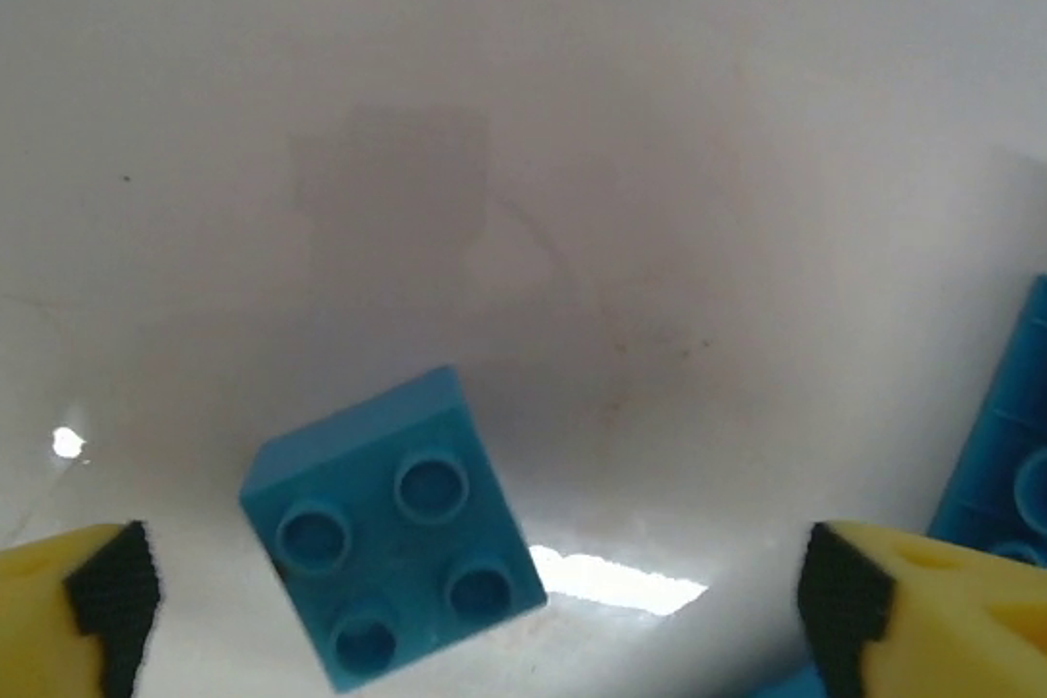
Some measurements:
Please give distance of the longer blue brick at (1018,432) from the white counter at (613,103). about 0.082 m
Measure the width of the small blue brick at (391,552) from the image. about 0.031 m
